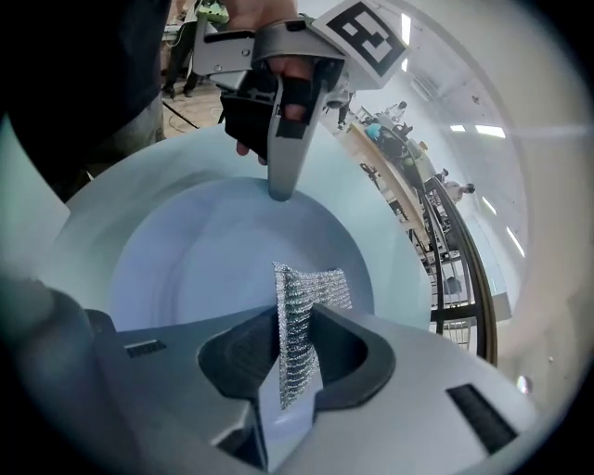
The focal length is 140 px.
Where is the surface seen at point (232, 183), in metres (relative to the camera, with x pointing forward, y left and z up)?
(0.119, 0.061, 0.049)

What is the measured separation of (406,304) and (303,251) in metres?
0.339

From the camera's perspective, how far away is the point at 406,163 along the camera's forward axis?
3.074ft

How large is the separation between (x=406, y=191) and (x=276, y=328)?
1071mm

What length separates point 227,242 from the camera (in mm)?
129

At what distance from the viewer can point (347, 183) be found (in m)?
0.308

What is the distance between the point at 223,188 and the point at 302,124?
3.37 inches

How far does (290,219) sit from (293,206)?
16 millimetres

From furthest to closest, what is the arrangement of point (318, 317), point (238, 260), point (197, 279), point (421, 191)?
1. point (421, 191)
2. point (238, 260)
3. point (197, 279)
4. point (318, 317)

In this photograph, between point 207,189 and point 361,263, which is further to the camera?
point 361,263

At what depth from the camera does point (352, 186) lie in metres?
0.315

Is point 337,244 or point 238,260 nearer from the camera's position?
point 238,260

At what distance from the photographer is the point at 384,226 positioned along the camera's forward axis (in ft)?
1.106

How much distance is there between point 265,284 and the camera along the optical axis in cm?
13.9

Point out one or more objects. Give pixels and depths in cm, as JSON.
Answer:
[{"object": "plate", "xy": [186, 260], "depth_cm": 10.3}, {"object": "scrubber", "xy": [296, 335], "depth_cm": 8.7}]

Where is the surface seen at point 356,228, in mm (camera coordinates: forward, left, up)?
(261, -115, 14)

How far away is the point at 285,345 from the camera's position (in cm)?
8.2

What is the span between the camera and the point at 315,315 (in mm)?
87
